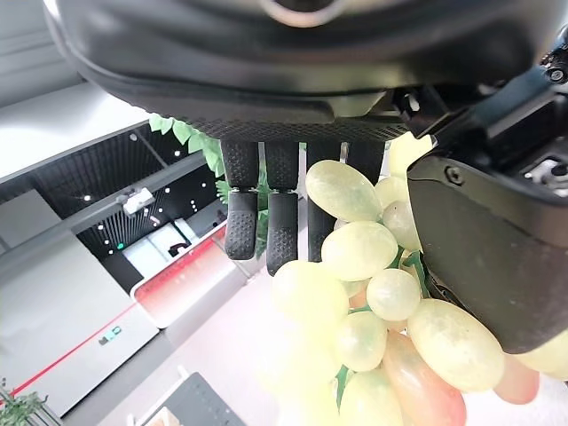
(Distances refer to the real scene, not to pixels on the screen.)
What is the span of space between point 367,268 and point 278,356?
0.043 metres

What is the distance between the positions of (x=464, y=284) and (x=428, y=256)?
12mm

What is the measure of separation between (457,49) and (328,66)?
0.021 metres

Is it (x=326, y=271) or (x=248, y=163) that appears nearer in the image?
(x=326, y=271)

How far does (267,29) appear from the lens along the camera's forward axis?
4.2 centimetres

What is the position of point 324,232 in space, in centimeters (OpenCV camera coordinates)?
(1.5, 0.4, 13.9)

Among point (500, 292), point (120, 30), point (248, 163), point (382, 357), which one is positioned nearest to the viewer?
point (120, 30)

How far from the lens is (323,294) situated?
90mm

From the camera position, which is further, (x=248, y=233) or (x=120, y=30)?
(x=248, y=233)

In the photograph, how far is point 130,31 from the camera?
0.146 ft

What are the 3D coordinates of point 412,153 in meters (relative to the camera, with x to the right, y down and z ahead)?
(0.043, -0.027, 0.101)

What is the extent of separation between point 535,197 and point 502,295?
0.092 ft

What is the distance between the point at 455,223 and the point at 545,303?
25 mm

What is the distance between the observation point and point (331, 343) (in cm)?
9.0

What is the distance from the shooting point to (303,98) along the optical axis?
54 mm

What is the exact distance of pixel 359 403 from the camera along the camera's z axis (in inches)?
3.34

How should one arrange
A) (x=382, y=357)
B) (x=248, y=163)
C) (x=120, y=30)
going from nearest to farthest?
1. (x=120, y=30)
2. (x=382, y=357)
3. (x=248, y=163)

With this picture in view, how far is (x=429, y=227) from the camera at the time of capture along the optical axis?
74 millimetres

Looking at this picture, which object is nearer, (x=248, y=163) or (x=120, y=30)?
(x=120, y=30)

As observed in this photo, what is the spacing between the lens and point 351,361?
85 millimetres

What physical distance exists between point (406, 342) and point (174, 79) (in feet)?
0.311

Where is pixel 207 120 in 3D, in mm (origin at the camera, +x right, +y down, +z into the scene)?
(-21, -25, 65)

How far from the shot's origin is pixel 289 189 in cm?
14.1
